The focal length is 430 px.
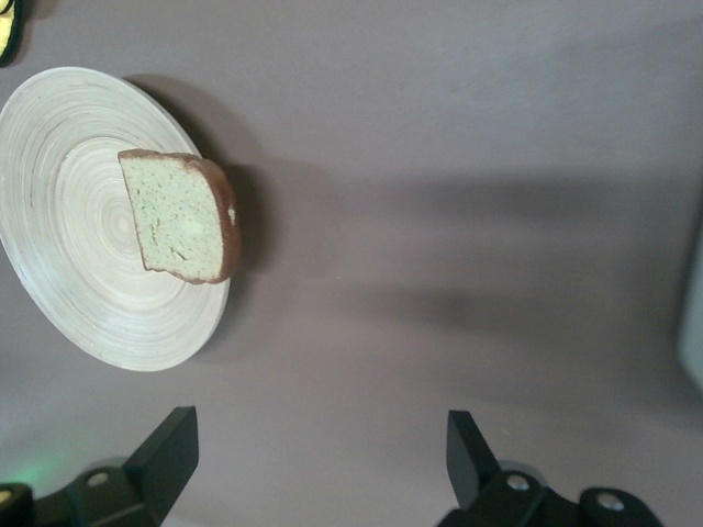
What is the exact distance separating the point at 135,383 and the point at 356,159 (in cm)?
39.8

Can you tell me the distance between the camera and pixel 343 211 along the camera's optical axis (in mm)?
363

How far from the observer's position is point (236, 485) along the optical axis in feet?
1.676

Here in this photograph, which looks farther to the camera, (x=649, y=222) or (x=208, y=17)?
(x=208, y=17)

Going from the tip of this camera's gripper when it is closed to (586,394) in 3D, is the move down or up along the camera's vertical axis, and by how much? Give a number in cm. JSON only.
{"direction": "down", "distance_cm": 4.4}

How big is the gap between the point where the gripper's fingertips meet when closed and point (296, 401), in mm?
294

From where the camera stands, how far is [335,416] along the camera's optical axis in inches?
16.93

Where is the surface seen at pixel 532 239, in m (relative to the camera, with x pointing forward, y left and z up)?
(0.319, -0.134, 0.019)

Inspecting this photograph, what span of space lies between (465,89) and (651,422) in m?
0.292

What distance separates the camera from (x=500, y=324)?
1.133ft

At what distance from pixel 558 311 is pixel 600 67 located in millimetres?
173

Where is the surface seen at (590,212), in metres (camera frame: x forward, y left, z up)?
(0.300, -0.168, 0.037)

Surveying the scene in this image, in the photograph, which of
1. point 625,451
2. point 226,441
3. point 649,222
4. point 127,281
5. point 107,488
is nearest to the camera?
point 107,488

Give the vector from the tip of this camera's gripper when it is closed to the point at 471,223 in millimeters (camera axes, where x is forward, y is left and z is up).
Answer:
(167, -102, 92)

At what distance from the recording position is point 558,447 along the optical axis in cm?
35.9

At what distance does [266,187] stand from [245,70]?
0.322ft

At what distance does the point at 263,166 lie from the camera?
378 millimetres

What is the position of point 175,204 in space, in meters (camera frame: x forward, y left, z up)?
(0.358, 0.151, 0.051)

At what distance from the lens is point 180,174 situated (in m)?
0.339

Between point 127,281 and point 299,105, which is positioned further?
point 127,281

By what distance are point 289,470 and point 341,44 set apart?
43.1 cm

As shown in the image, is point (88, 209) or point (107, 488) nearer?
point (107, 488)

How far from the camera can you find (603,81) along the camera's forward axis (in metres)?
0.275

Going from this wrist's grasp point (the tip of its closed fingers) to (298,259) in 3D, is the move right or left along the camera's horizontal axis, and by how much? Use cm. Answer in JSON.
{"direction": "left", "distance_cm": 4.1}

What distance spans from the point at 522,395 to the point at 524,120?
0.221m

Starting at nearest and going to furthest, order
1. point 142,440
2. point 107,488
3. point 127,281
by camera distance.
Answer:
point 107,488
point 127,281
point 142,440

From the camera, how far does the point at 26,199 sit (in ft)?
1.492
